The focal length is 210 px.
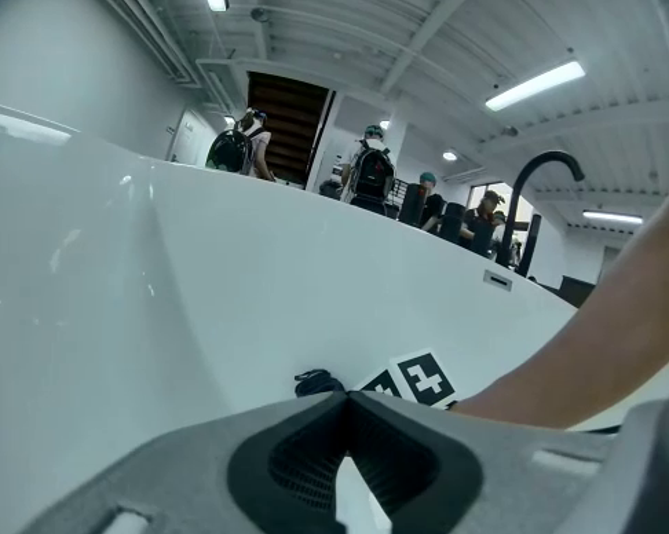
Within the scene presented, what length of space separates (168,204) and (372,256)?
33.8cm

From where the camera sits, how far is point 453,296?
0.38m

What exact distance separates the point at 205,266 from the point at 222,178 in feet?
0.45

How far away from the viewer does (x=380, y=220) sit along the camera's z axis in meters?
0.34

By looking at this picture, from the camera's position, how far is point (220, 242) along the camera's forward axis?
0.975ft

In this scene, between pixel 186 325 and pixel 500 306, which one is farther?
pixel 500 306

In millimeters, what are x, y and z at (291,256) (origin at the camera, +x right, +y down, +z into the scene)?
(-66, -16, 318)

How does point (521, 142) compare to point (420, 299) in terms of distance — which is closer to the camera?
point (420, 299)

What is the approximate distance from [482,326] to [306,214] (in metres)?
0.44

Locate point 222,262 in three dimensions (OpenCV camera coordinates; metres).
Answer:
(-0.169, -0.010, 0.297)

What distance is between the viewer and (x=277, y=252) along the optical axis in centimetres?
31.4

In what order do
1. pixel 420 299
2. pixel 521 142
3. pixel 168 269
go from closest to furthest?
pixel 168 269 < pixel 420 299 < pixel 521 142

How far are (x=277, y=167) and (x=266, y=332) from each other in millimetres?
4744

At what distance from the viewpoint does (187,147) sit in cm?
356.8

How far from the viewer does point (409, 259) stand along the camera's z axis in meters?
0.36

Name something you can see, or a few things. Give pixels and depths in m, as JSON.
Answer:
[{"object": "white bathtub", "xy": [255, 289], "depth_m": 0.307}]

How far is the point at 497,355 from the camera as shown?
16.03 inches

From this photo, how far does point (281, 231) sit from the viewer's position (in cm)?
31.5
